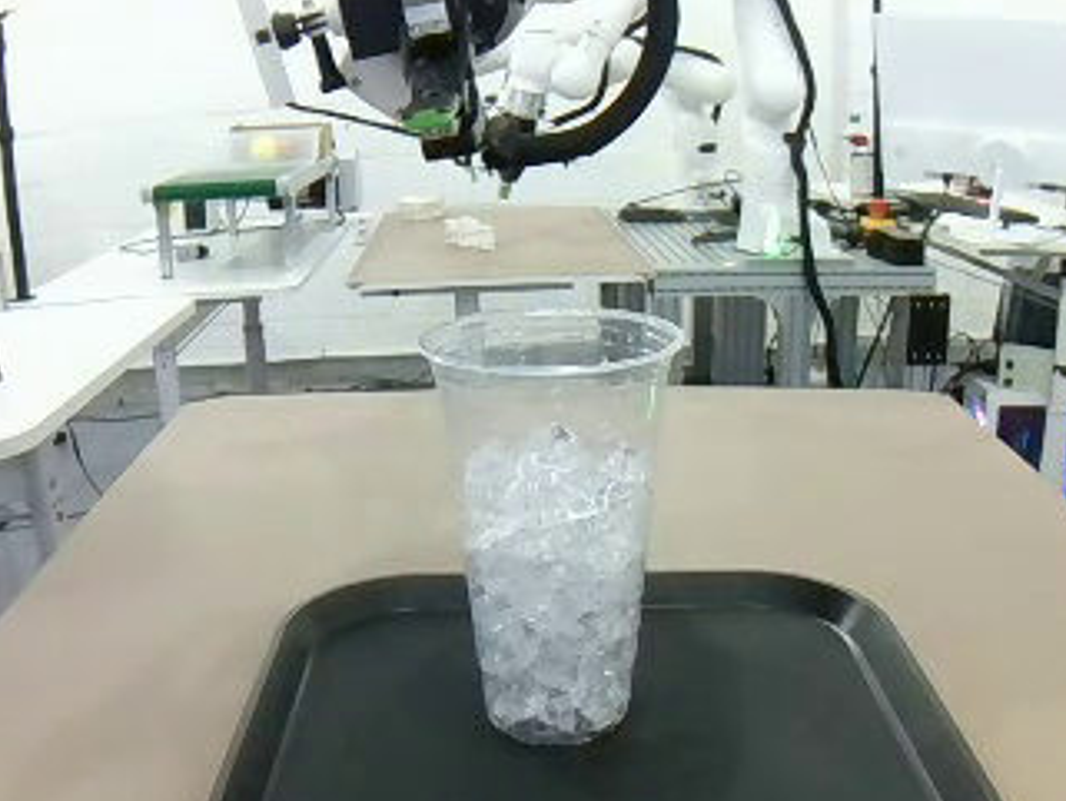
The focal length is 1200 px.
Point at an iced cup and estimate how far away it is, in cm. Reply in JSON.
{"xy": [549, 393], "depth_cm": 37.4}
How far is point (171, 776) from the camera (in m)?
0.435
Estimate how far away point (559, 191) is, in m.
3.503
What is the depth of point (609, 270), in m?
2.223
